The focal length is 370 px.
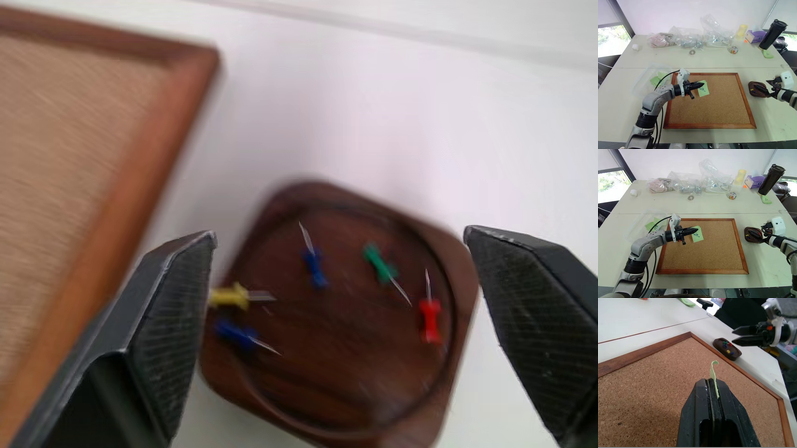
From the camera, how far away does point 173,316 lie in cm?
7.1

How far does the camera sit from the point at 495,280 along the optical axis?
8.8cm

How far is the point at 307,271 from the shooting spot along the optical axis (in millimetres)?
150

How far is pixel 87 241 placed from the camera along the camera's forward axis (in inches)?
5.98

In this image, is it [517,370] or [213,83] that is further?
[213,83]

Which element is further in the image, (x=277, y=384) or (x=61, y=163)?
(x=61, y=163)

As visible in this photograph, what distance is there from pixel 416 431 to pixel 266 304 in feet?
0.228

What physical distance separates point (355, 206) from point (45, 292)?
13.0 centimetres

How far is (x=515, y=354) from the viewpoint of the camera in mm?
79

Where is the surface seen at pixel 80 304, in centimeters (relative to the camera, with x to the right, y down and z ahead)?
(-8.0, 3.0, 13.7)

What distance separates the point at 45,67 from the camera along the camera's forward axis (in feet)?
0.636

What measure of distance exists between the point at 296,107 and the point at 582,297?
161 millimetres

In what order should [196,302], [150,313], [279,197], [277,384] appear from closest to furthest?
[150,313]
[196,302]
[277,384]
[279,197]

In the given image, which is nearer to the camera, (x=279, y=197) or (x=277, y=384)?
(x=277, y=384)

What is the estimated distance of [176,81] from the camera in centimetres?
18.9

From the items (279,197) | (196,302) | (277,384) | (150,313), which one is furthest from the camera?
(279,197)

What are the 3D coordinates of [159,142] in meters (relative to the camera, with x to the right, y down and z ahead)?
(-0.061, -0.038, 0.169)

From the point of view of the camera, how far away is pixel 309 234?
0.156 meters

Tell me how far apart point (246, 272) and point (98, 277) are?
57 millimetres

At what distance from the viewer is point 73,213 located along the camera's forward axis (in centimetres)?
15.7

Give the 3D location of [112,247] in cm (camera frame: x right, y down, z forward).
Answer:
(-7.2, 1.0, 14.6)

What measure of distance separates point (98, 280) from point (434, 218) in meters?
0.148

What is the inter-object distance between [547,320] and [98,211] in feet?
0.531
